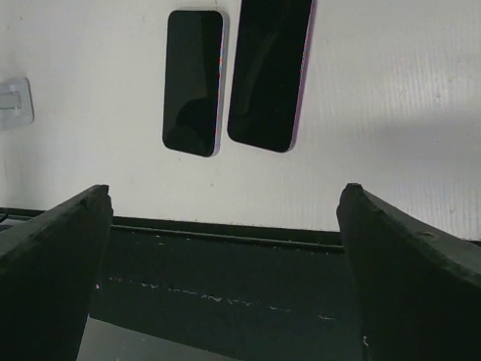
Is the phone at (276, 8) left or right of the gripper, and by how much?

43 millimetres right

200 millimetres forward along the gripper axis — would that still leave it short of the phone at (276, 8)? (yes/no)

yes

